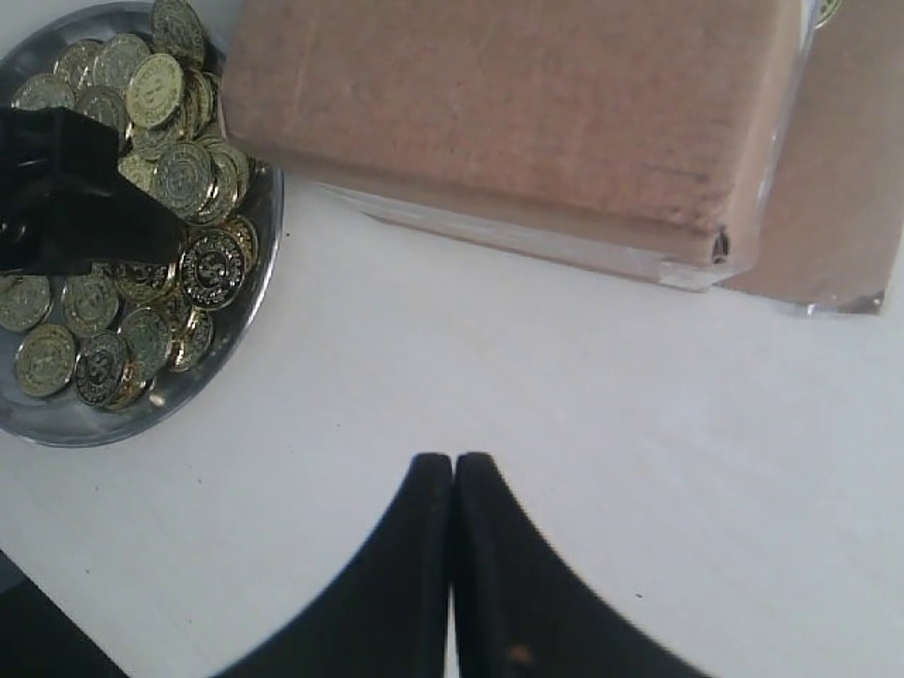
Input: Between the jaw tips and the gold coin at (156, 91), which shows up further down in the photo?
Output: The jaw tips.
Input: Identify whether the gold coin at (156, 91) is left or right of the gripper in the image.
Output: Left.
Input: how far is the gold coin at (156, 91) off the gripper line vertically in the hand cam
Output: 5.5 centimeters up.
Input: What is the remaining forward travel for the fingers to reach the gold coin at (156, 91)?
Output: 23.2 centimeters.
